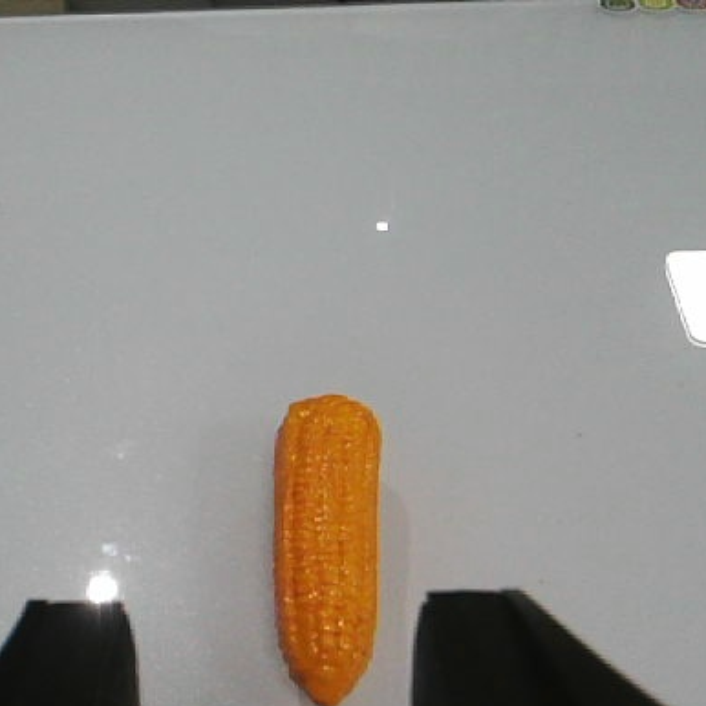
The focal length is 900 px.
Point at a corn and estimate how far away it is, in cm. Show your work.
Position in the image: (330, 438)
Edge pixels: (275, 551), (377, 551)
Span in the image = 377 − 275 = 102 px
Actual span ≈ 4.0 cm
Depth = focal length × actual span ÷ span in the image = 900 × 4.0 ÷ 102 = 35.3 cm
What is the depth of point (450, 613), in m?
0.110
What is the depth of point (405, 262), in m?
0.511
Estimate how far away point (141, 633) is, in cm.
36.8
